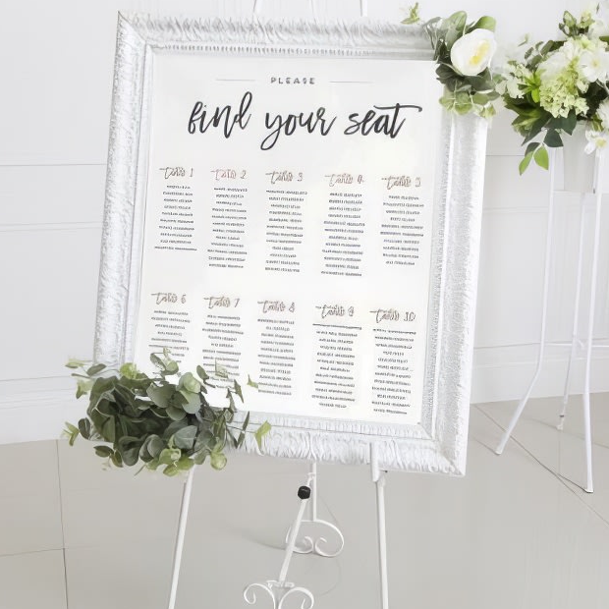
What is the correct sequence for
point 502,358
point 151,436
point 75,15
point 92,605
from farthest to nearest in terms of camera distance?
point 502,358
point 75,15
point 92,605
point 151,436

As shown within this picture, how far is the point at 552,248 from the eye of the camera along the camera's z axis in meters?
3.75

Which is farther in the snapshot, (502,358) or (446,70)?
(502,358)

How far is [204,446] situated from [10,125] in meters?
1.76

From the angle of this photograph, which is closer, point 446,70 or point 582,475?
point 446,70

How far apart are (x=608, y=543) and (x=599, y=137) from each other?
1.18 meters

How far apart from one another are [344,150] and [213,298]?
40 centimetres

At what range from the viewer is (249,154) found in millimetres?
1943

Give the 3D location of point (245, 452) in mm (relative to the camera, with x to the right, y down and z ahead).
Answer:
(-118, 292, 1903)

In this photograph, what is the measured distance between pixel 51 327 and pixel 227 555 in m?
1.15

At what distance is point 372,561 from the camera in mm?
2587

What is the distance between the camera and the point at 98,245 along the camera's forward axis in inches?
130

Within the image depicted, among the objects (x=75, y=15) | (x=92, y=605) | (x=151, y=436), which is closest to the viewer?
(x=151, y=436)

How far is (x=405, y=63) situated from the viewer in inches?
74.2

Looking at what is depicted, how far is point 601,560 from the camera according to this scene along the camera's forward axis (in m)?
2.62

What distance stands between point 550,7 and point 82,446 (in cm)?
233

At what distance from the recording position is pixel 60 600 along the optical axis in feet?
7.86

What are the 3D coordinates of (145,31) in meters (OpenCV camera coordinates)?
(-0.33, -0.56, 1.95)

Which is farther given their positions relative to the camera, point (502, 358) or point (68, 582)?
point (502, 358)

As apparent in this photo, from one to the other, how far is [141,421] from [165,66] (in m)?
0.73

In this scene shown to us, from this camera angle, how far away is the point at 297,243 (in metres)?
1.93

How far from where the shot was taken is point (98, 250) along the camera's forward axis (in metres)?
3.37

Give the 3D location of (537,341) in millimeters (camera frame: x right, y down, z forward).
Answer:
(928, 146, 3823)
